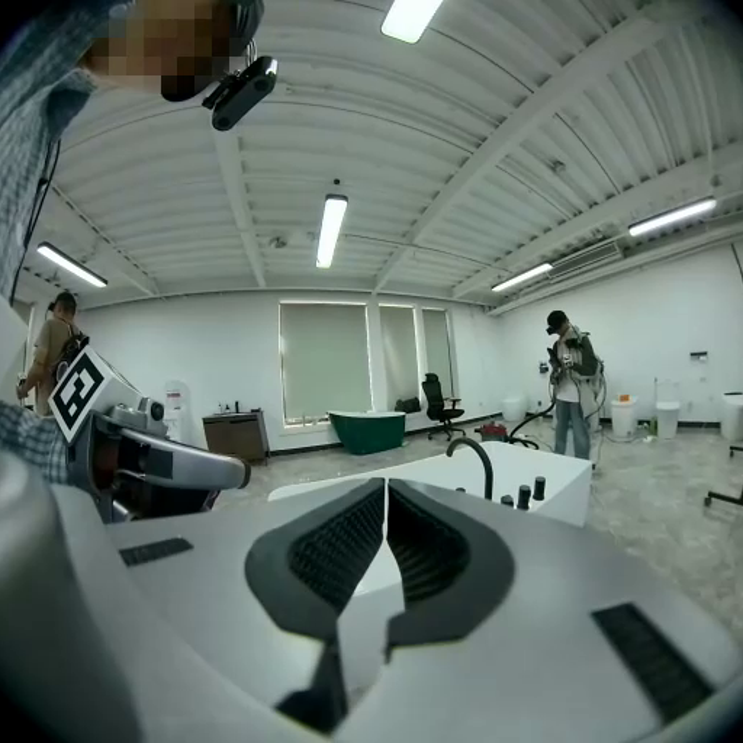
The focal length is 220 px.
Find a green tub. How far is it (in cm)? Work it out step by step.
Location: (367, 428)
Opposite edges: (335, 433), (404, 433)
Span in the image = 404 - 335 = 69 px
Real span: about 107.7 cm
Depth = focal length * real span / span in the image = 220 * 107.7 / 69 = 343.4 cm
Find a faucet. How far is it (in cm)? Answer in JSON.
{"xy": [488, 476], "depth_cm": 60.0}
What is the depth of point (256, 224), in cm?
200.3
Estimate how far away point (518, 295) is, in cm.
429.4
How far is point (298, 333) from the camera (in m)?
3.67
